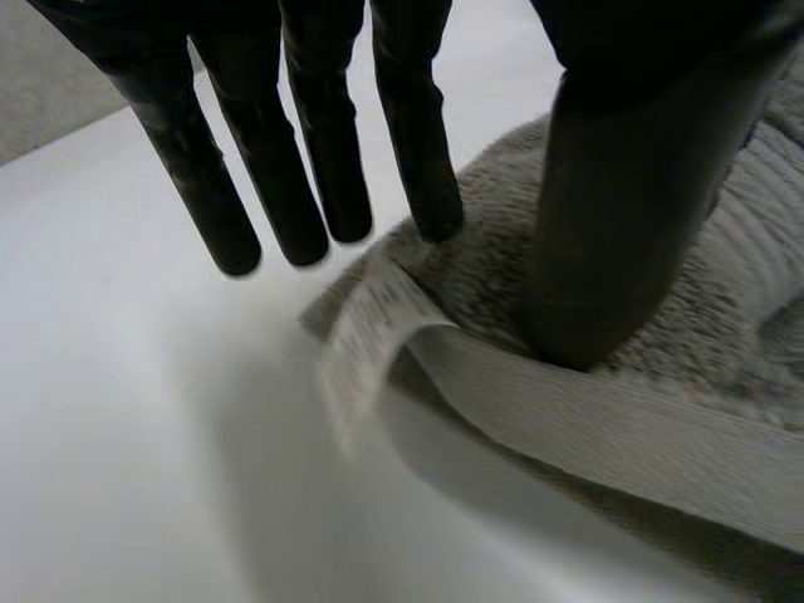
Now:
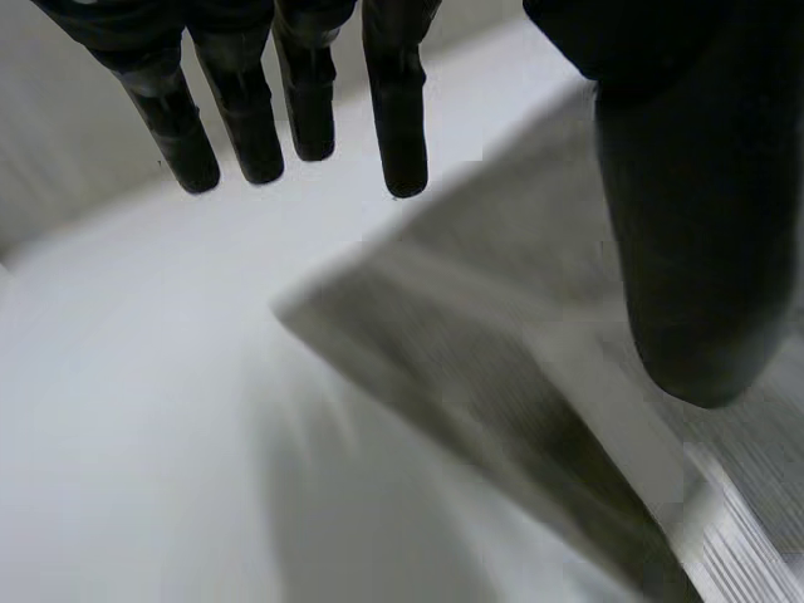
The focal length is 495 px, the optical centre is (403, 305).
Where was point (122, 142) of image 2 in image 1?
out of view
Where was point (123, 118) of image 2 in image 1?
out of view
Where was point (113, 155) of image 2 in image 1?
out of view
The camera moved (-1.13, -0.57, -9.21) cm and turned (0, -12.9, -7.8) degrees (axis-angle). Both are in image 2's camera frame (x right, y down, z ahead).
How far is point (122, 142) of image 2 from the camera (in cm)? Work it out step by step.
Match in image 1: out of view, so can't triangulate
Depth by eye ≈ 63.4 cm
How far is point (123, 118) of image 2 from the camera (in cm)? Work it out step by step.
Match in image 1: out of view, so can't triangulate
Depth by eye ≈ 62.2 cm
